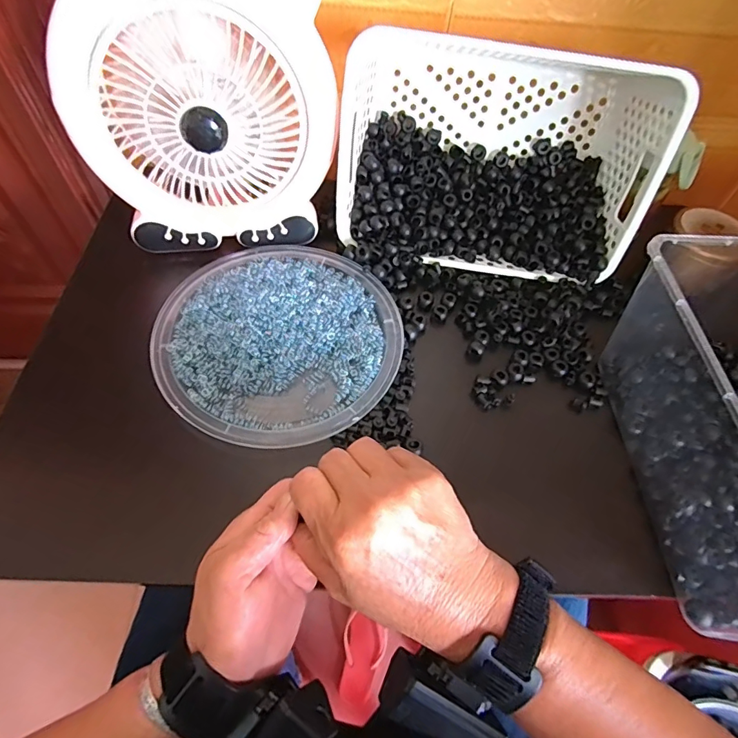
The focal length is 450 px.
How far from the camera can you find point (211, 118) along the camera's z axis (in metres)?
0.407

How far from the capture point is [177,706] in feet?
0.779

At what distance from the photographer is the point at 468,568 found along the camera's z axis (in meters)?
0.242

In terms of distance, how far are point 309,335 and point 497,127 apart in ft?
1.075

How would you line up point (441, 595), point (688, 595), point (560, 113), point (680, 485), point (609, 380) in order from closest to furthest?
point (441, 595) < point (688, 595) < point (680, 485) < point (609, 380) < point (560, 113)

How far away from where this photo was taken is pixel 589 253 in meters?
0.499

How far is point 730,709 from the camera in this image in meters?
0.447

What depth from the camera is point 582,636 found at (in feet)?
0.787

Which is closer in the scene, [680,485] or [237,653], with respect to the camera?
[237,653]

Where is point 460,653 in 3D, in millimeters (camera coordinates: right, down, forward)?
(48, 149, 237)

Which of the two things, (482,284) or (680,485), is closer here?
(680,485)

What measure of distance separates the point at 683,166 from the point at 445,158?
0.825 ft

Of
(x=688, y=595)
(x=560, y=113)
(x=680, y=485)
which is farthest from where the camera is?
(x=560, y=113)

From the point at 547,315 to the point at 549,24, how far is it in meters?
0.305

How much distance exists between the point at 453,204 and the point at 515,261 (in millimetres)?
98

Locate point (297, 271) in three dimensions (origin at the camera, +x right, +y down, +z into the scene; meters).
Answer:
(-0.077, -0.106, 0.489)

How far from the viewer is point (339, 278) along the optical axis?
1.619 ft

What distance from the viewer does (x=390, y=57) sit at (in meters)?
0.486

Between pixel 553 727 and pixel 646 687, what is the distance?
53mm

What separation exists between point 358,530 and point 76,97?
1.453 feet

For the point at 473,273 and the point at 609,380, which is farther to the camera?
the point at 473,273

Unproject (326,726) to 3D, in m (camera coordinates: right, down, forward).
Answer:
(-0.023, 0.190, 0.239)

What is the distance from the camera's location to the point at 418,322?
474 millimetres
